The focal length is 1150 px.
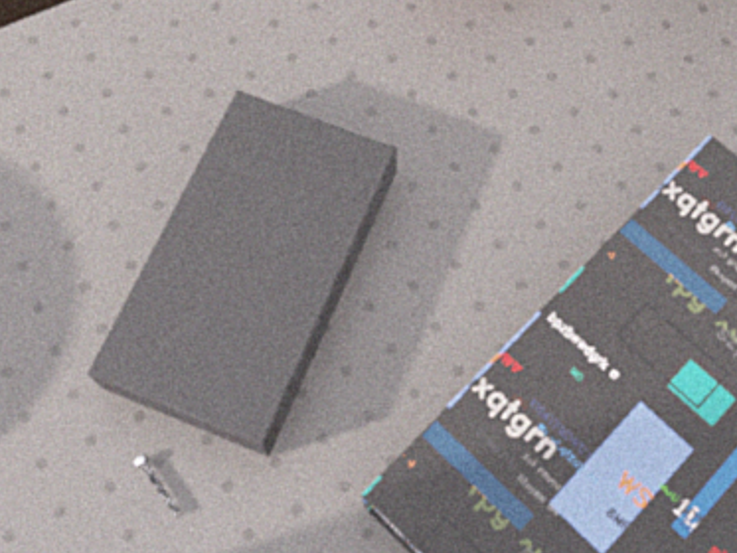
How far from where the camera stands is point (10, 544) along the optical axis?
1.384 ft

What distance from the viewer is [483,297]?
447mm

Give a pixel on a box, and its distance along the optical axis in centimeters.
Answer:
[247,273], 42.8 centimeters

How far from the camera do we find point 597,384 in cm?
40.3

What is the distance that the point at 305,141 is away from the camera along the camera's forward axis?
44.5 centimetres

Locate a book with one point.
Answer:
(676,455)

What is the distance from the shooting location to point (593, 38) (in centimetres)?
48.4

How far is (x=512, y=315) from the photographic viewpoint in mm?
445

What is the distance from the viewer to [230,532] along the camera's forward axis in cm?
42.1
